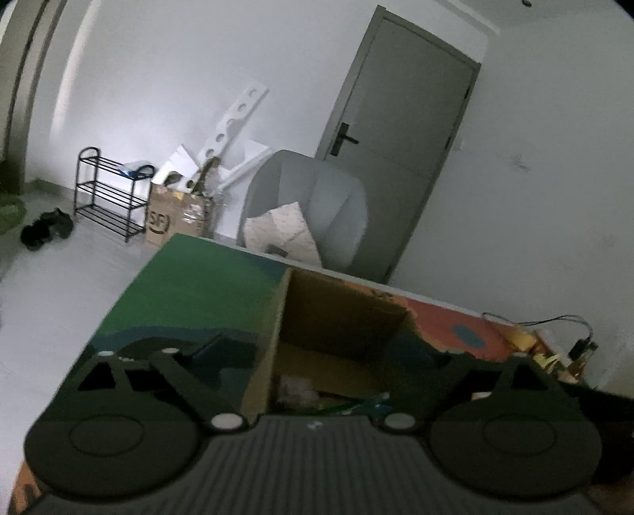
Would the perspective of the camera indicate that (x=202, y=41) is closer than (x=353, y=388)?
No

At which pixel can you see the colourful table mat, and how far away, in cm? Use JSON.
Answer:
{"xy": [190, 285], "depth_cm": 40.3}

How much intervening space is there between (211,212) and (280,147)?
0.613m

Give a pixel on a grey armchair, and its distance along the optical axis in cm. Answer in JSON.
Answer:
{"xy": [309, 206], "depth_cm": 116.0}

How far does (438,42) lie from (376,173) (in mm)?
1140

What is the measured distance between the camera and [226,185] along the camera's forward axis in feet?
5.726

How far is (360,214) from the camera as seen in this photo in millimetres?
1118

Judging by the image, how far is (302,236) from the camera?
1.109m

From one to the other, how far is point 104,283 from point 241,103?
4.393 ft

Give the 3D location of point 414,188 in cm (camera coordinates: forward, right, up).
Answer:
(201.6, 72.6, 55.4)

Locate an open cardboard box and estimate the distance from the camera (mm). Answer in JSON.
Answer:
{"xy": [341, 317], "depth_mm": 346}

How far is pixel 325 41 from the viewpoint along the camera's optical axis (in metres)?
1.522

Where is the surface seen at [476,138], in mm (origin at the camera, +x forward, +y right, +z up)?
(1585, 1050, 824)

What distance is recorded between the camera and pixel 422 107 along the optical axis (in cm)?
175.8

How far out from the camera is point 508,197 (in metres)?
1.243

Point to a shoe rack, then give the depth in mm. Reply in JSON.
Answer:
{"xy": [107, 194], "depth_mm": 1779}

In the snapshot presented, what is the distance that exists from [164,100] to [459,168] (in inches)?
79.51

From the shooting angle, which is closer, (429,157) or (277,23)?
(277,23)

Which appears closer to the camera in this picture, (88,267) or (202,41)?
(88,267)

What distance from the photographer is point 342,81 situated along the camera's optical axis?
1.657 meters

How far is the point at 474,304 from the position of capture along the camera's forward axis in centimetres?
132.9
